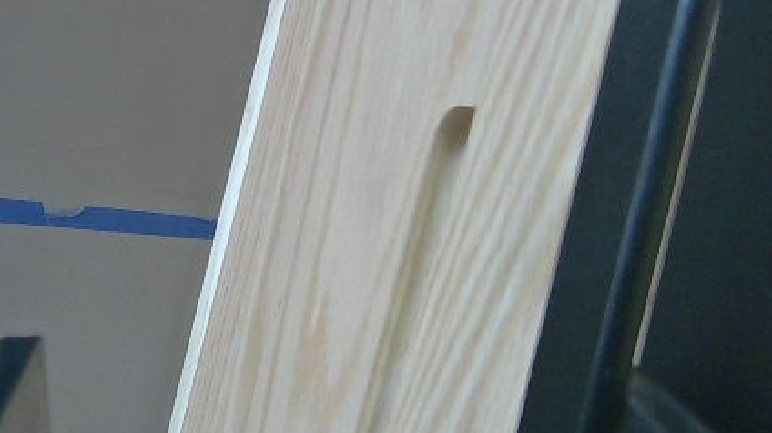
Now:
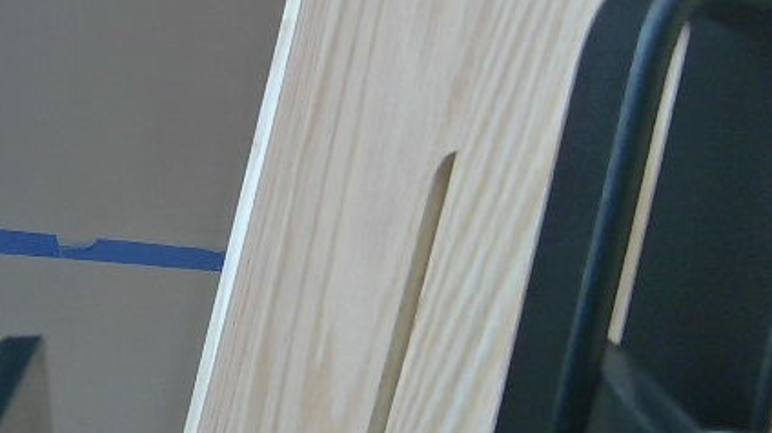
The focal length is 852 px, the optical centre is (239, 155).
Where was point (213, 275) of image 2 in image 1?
[205, 244]
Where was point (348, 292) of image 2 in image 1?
[345, 255]
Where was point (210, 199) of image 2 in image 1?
[200, 166]
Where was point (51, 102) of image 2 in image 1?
[36, 65]
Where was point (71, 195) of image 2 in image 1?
[58, 162]
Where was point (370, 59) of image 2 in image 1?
[367, 16]
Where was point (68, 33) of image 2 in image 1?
out of view
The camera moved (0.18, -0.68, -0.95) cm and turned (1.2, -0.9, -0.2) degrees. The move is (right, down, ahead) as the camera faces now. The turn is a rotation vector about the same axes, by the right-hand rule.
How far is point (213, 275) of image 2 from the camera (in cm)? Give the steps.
Match in image 1: (205, 244)
Lens distortion: small
Without the rotation = (205, 244) rotated by (-1.2, 0.9, 0.2) degrees = (218, 262)
Parallax in y = 262 − 275 = -13 px
Pixels from centre = 262 − 155 = 107 px
Depth = (focal length × move down − pixels from centre × move ahead) ÷ parallax = (852 × (-0.68) − 107 × (-0.95)) ÷ (-13) = (-579.36 − (-101.65)) ÷ (-13) = -477.71 ÷ (-13) = 36.7 cm
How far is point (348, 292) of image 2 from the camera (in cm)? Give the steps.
Match in image 1: (345, 255)
Lens distortion: small
Without the rotation = (345, 255) rotated by (-1.2, 0.9, 0.2) degrees = (359, 274)
Parallax in y = 274 − 292 = -18 px
Pixels from centre = 274 − 155 = 119 px
Depth = (focal length × move down − pixels from centre × move ahead) ÷ parallax = (852 × (-0.68) − 119 × (-0.95)) ÷ (-18) = (-579.36 − (-113.05)) ÷ (-18) = -466.31 ÷ (-18) = 25.9 cm
